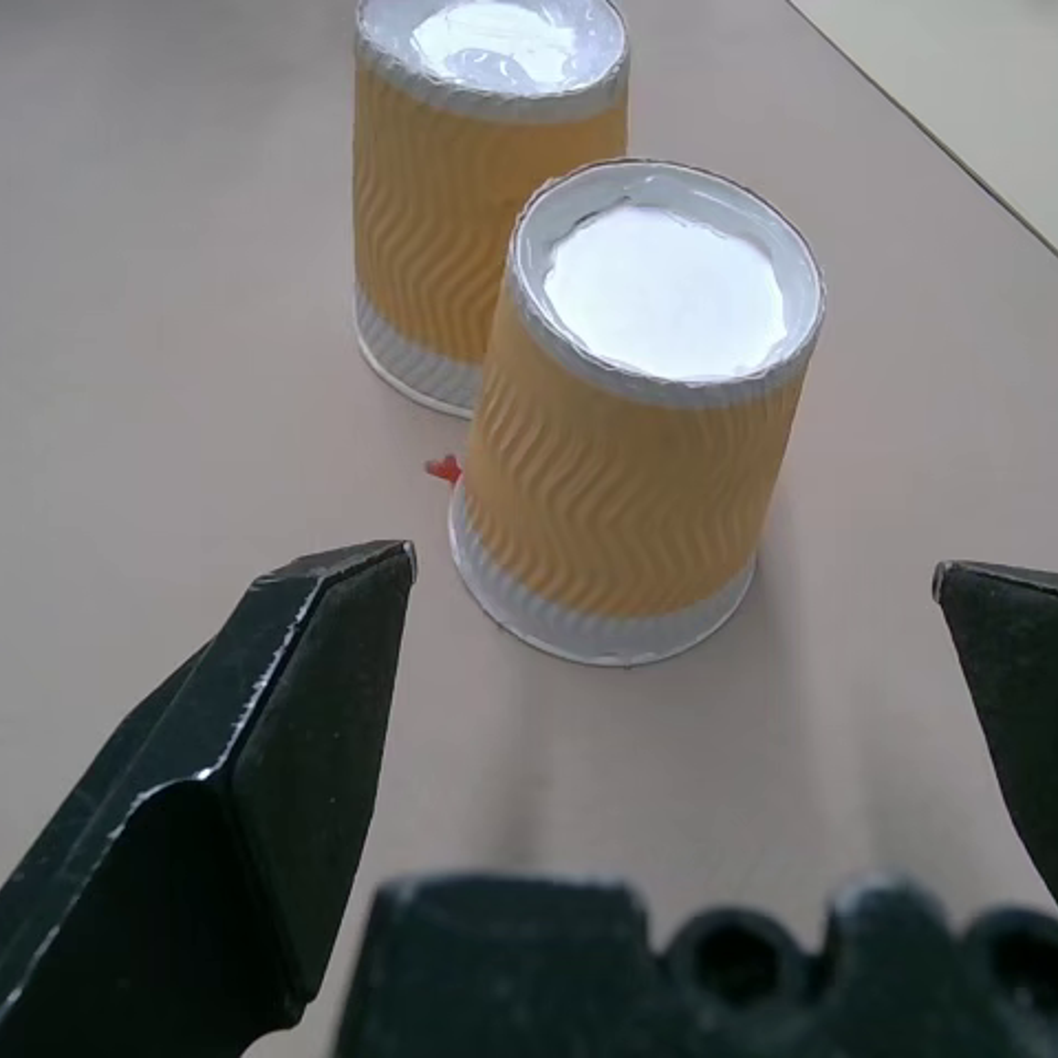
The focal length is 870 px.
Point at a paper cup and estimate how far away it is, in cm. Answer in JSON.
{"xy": [660, 309], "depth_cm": 15.1}
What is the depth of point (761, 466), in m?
0.17
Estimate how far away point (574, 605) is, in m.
0.18
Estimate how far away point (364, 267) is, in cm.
21.3
